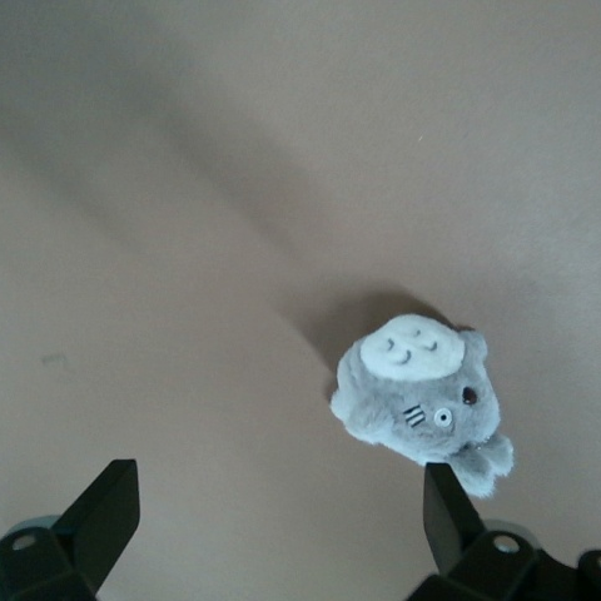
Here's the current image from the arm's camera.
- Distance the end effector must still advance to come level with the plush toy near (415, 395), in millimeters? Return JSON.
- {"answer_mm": 93}
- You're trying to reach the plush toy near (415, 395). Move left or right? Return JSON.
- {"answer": "right"}
